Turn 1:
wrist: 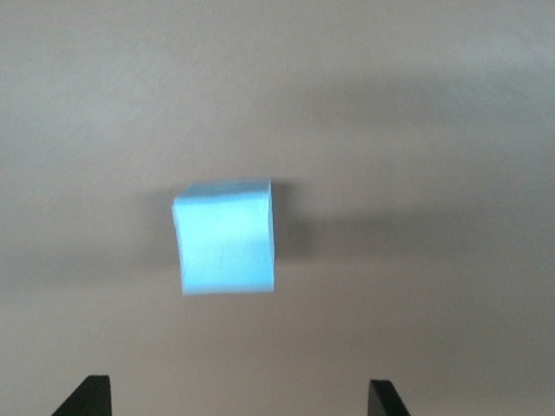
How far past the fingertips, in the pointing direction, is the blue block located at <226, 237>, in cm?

11.0

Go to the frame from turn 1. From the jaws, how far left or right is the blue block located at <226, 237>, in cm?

left by 1.5

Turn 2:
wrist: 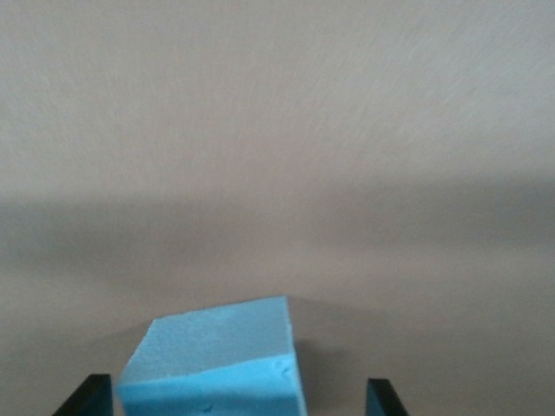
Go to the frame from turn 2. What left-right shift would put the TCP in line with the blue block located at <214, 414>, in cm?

left by 0.6

